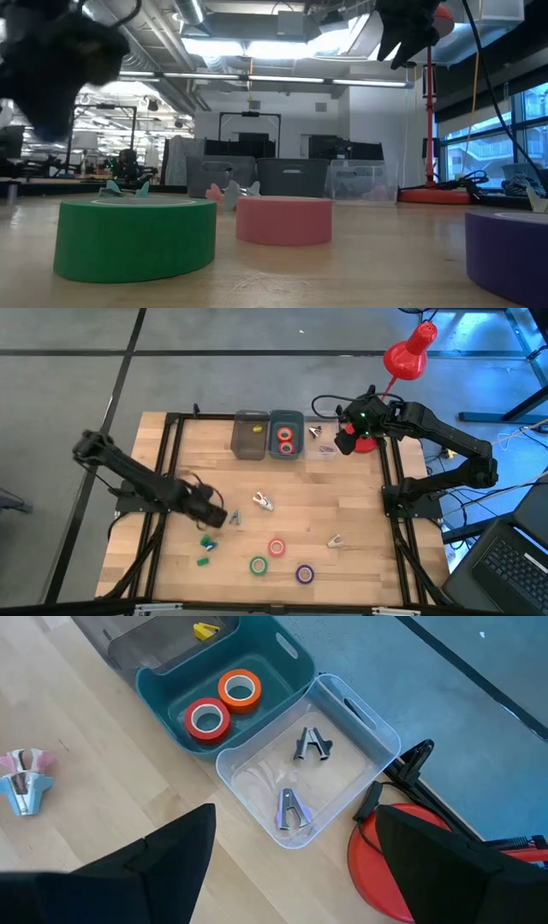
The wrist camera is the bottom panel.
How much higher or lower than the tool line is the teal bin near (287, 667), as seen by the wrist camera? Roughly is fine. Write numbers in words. up five centimetres
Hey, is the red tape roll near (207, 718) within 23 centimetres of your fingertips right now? no
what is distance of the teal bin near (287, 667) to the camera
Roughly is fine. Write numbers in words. forty-one centimetres
